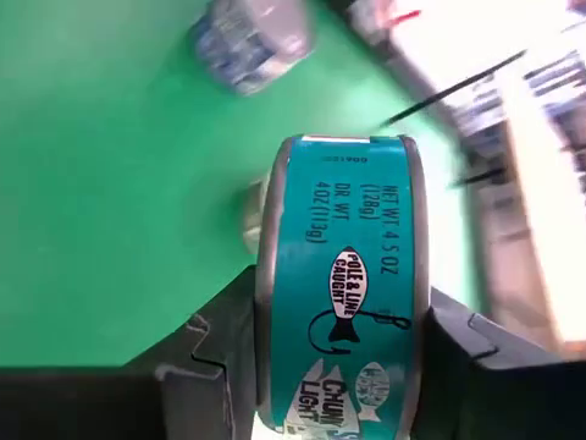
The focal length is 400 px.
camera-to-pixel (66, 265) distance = 21.4 cm.
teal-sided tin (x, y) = (343, 281)
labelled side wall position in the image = (347, 232)
